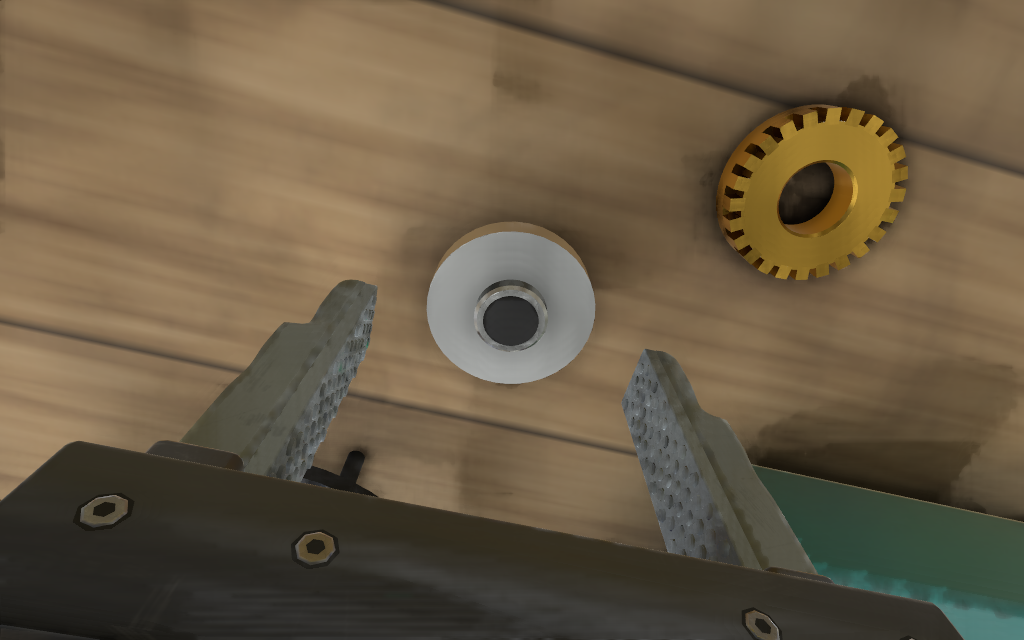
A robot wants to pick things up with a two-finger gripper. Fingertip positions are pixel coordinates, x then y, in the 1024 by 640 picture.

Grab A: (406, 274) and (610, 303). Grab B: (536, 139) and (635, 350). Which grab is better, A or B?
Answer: A

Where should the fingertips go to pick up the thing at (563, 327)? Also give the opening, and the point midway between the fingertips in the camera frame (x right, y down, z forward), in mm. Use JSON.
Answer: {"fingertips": [[407, 282], [613, 285]], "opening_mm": 77, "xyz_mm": [-1, -13, 198]}

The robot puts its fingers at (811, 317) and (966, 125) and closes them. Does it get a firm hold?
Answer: No

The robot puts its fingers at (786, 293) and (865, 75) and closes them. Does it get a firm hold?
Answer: Yes

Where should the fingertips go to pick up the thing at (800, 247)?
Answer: [[738, 286], [878, 78]]

